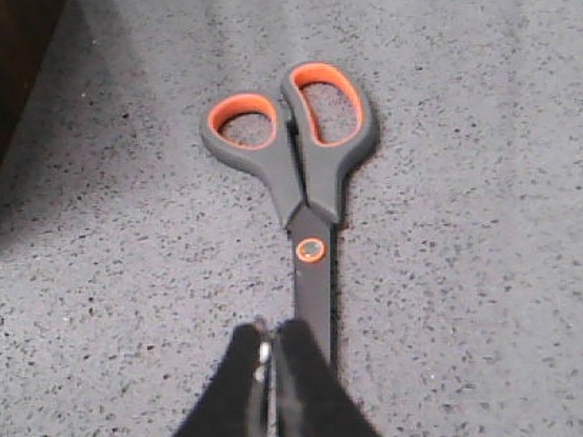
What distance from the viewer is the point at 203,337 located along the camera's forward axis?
0.25m

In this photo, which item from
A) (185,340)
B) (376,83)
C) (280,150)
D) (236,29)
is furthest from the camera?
(236,29)

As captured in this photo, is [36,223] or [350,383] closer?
[350,383]

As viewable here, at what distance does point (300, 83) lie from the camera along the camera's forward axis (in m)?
0.34

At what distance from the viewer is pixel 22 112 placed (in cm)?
36.8

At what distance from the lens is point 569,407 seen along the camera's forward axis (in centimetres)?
21.3

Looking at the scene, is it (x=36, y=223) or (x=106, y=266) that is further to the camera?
(x=36, y=223)

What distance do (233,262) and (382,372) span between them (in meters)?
0.07

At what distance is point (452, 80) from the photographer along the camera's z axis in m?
0.33

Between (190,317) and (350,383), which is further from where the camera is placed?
(190,317)

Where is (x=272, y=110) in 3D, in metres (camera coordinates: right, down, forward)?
(-0.009, -0.049, 0.318)

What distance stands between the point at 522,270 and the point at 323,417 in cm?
18.1

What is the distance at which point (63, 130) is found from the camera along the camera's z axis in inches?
13.87

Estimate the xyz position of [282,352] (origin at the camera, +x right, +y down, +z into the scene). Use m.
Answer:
(-0.001, 0.019, 0.101)

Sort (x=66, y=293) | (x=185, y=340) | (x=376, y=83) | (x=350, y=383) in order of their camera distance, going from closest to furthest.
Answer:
(x=350, y=383), (x=185, y=340), (x=66, y=293), (x=376, y=83)

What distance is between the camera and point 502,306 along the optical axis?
240mm

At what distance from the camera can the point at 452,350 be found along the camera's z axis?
0.23 meters

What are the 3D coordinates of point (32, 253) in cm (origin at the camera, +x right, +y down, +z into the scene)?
(-11.0, 1.5, 29.5)

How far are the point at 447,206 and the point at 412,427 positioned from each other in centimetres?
9.3

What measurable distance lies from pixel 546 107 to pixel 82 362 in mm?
216

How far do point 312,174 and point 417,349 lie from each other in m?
0.09

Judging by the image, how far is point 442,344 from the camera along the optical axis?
0.23 m

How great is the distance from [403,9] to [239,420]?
0.33 m
